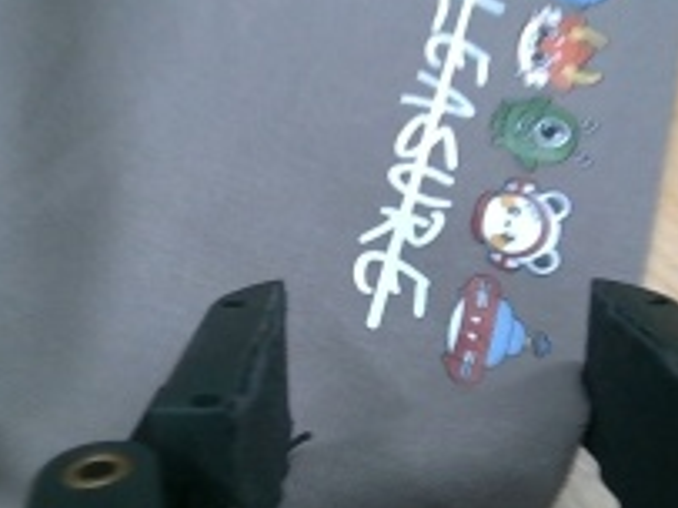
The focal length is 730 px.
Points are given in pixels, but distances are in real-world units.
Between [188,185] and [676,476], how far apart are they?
97 millimetres

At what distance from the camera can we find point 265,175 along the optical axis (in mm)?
139

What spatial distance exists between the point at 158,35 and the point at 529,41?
8.0cm

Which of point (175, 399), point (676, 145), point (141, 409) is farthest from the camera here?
point (676, 145)

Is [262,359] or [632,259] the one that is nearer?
[262,359]

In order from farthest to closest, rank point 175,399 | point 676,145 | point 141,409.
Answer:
1. point 676,145
2. point 141,409
3. point 175,399

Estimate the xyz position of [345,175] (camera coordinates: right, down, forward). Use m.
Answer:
(0.001, -0.015, 0.138)

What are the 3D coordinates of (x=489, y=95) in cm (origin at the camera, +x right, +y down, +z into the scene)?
(3.2, -3.4, 15.4)

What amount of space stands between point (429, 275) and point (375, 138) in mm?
32

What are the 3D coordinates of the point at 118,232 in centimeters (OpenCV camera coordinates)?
(-3.8, -0.4, 13.0)

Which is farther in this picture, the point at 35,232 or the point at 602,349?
the point at 35,232

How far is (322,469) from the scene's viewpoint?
10.3 centimetres

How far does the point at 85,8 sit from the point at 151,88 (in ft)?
0.08

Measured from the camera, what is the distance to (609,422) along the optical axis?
8.9cm

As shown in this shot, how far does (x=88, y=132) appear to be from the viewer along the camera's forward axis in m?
0.14

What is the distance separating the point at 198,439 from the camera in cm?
6.9

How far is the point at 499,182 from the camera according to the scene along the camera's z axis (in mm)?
145

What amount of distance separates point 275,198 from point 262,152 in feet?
0.04

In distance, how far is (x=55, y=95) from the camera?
0.14 metres

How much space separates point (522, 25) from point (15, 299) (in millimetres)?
118

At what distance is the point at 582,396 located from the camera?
0.11 m

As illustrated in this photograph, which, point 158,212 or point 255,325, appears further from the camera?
point 158,212

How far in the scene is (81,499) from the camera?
61 millimetres
